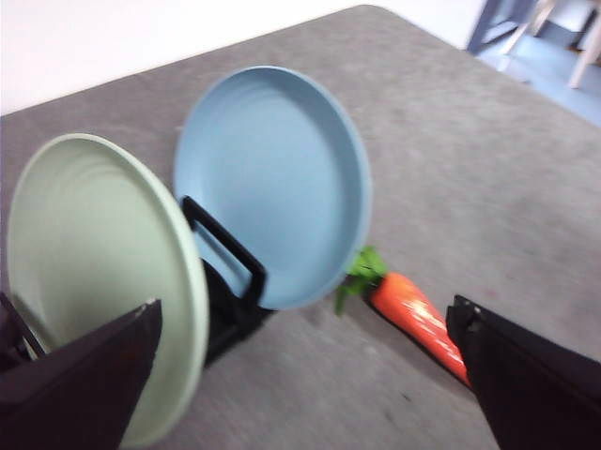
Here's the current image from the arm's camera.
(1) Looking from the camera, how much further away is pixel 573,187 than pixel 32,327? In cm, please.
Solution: 29.8 centimetres
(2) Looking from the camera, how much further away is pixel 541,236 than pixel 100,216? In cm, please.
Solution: 21.8 centimetres
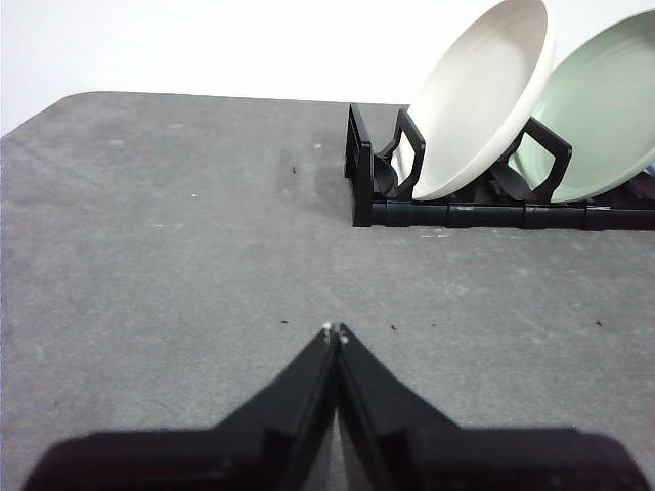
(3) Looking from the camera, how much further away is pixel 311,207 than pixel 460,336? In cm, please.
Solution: 13.8 centimetres
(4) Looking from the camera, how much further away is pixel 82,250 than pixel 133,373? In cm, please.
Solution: 9.6 centimetres
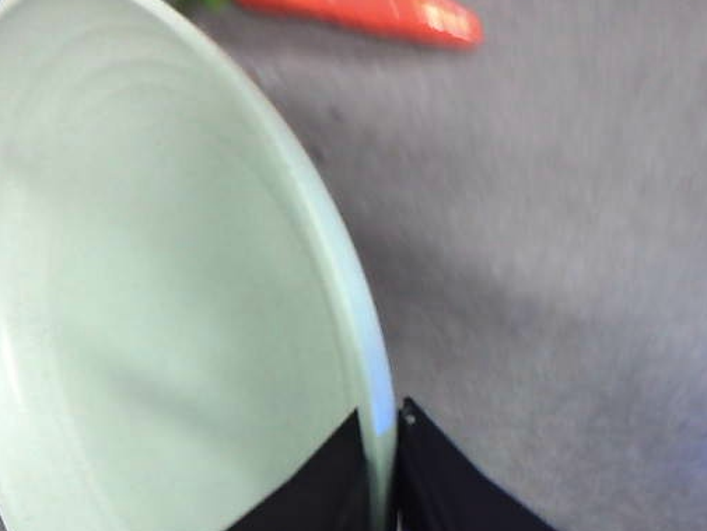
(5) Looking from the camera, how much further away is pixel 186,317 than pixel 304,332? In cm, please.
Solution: 3.7 centimetres
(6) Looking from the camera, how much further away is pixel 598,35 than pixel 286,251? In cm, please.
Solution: 15.2 centimetres
